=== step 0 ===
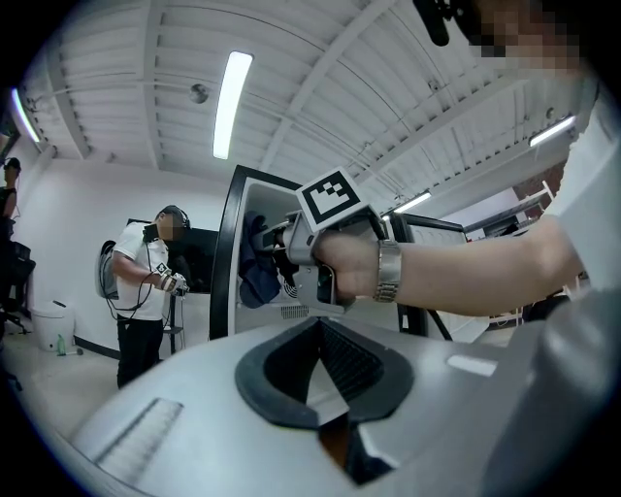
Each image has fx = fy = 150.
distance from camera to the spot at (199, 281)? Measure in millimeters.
1423 mm
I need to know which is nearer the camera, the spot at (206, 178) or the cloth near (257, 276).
The cloth near (257, 276)
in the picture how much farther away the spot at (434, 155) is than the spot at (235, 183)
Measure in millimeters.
1594 mm
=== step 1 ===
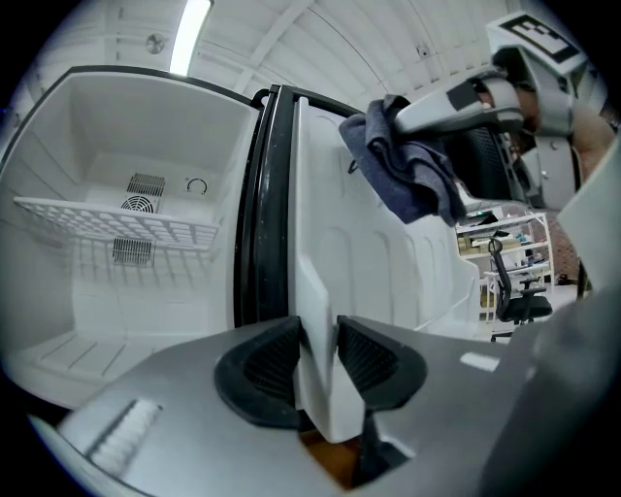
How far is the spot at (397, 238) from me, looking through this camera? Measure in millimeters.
171 mm
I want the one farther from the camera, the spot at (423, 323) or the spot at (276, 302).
The spot at (423, 323)
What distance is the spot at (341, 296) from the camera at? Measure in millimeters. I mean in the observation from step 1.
138 mm
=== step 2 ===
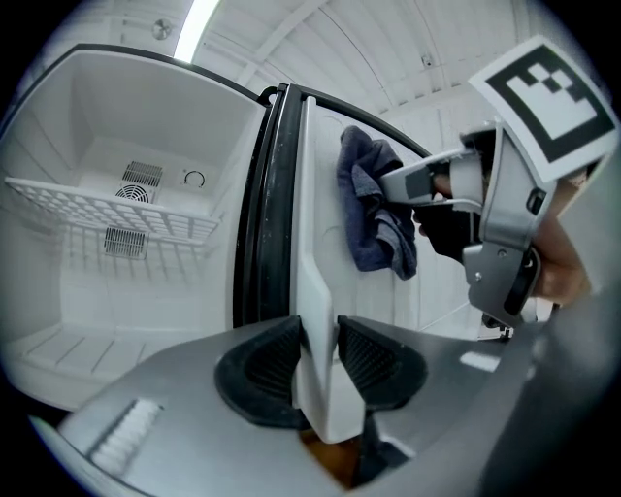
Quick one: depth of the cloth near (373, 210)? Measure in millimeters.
126 mm
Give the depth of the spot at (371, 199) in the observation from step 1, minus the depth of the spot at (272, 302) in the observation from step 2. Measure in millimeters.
61 mm
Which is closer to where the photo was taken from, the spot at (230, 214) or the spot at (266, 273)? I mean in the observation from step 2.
The spot at (266, 273)
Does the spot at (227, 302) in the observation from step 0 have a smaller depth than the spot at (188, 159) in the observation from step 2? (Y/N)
Y
